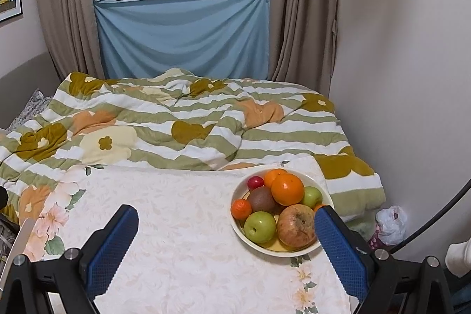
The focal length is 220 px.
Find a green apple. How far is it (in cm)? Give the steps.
Pixel: (260, 226)
Opposite edges: (247, 238), (274, 217)
Size in pixels = sqrt((274 - 247)^2 + (238 - 217)^2) = 34 px
True size ≈ 5.3 cm
Distance from the camera = focal length * true size / size in pixels = 220 * 5.3 / 34 = 34.3 cm
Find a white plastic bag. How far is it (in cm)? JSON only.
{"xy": [389, 224], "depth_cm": 59.8}
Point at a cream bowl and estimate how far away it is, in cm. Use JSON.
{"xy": [324, 189], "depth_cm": 39.0}
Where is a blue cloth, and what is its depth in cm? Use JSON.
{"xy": [182, 38], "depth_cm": 141.0}
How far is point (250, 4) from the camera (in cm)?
124.2
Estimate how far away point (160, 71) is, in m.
1.561
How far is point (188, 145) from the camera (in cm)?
78.3
